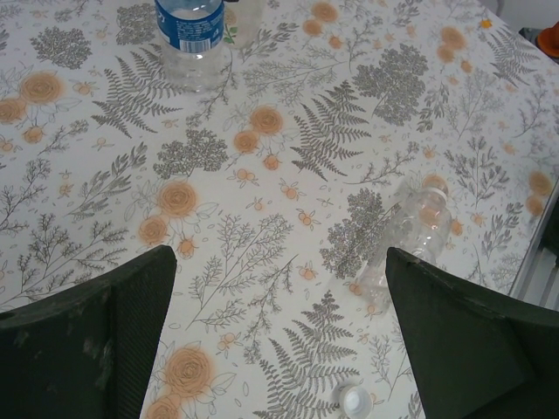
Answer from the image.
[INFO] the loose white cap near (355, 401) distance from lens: 0.342 metres
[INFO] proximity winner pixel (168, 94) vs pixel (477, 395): pixel (477, 395)
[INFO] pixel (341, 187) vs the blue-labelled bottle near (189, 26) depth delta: 0.103 metres
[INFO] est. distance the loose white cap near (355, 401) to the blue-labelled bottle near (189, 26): 0.399 metres
